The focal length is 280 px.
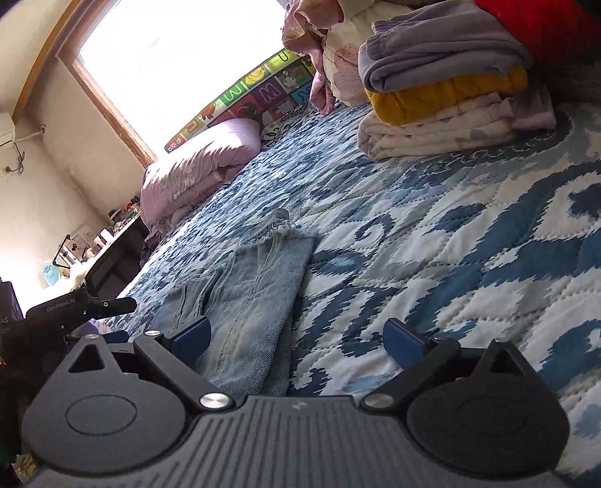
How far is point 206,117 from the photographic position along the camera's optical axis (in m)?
1.473

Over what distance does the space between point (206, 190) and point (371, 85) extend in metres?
1.064

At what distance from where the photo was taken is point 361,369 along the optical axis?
13.5 centimetres

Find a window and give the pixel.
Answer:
[180, 49]

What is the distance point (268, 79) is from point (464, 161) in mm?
1468

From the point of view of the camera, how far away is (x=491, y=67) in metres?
0.156

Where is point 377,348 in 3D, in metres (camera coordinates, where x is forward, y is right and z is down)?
(0.139, 0.043, 0.051)

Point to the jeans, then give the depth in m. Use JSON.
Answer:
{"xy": [247, 293], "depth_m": 0.247}

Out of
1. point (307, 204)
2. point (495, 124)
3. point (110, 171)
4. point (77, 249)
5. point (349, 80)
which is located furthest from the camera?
point (110, 171)

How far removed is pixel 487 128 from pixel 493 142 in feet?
0.048

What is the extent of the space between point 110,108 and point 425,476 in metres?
2.217

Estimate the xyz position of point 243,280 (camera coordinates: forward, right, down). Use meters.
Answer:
(0.270, -0.051, 0.026)

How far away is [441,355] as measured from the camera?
73 mm

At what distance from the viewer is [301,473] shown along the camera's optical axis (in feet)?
0.119

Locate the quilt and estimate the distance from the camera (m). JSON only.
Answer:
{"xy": [450, 244], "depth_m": 0.157}

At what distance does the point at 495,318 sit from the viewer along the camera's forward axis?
0.339 ft

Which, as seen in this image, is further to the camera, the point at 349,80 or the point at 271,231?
the point at 349,80

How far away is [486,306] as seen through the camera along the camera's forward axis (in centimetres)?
11.1

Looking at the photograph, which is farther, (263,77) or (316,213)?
(263,77)

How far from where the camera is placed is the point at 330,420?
0.165ft
